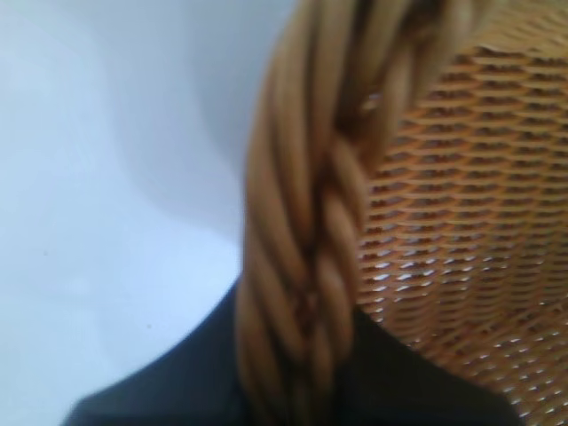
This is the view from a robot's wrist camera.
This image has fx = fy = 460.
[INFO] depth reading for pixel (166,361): 73 millimeters
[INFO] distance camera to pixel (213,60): 157 millimeters
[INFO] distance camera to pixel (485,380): 188 millimeters
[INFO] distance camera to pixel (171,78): 156 millimeters
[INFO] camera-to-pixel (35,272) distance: 176 millimeters
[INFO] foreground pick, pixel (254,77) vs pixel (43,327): pixel (254,77)
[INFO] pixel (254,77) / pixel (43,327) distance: 132 millimeters
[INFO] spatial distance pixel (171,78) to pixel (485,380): 168 millimeters
